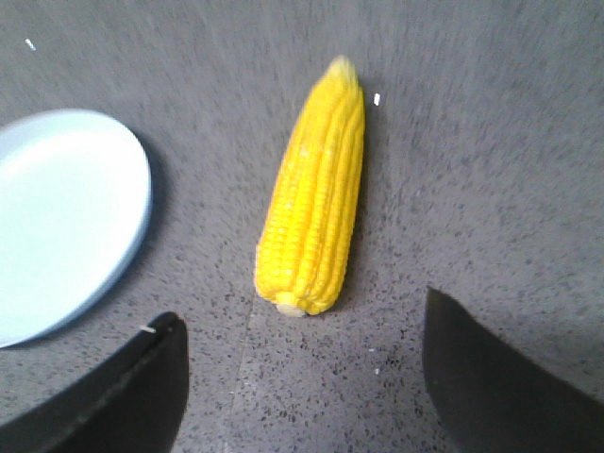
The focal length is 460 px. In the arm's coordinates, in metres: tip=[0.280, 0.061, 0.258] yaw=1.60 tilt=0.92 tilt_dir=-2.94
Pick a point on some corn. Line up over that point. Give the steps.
Corn: at (303, 247)
Spot straight below the gripper: (374, 421)
Gap right in the picture ≈ -0.024 m
Gap up in the picture ≈ 0.076 m
Picture right, in the arm's axes = (cos(yaw), sin(yaw)) = (cos(1.60), sin(1.60)) = (-0.029, 1.000)
Picture up, in the arm's axes = (-sin(yaw), cos(yaw)) = (-1.000, -0.029)
Move = gap right × picture right + gap up × picture up = -0.024 × (-0.029, 1.000) + 0.076 × (-1.000, -0.029) = (-0.075, -0.026) m
Target = tip + move = (0.280, 0.061) + (-0.075, -0.026) = (0.205, 0.035) m
Distance to move = √((-0.075)² + (-0.026)²) = 0.079 m
Lined up already (within 0.02 m)? 0.079 ≥ 0.02, so no
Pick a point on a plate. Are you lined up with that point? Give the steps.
Plate: at (76, 176)
Spot straight below the gripper: (374, 421)
Gap right in the picture ≈ -0.205 m
Gap up in the picture ≈ 0.176 m
Picture right, in the arm's axes = (cos(yaw), sin(yaw)) = (cos(1.60), sin(1.60)) = (-0.029, 1.000)
Picture up, in the arm's axes = (-sin(yaw), cos(yaw)) = (-1.000, -0.029)
Move = gap right × picture right + gap up × picture up = -0.205 × (-0.029, 1.000) + 0.176 × (-1.000, -0.029) = (-0.170, -0.210) m
Target = tip + move = (0.280, 0.061) + (-0.170, -0.210) = (0.110, -0.149) m
Distance to move = √((-0.170)² + (-0.210)²) = 0.270 m
Lined up (within 0.02 m)? 0.270 ≥ 0.02, so no
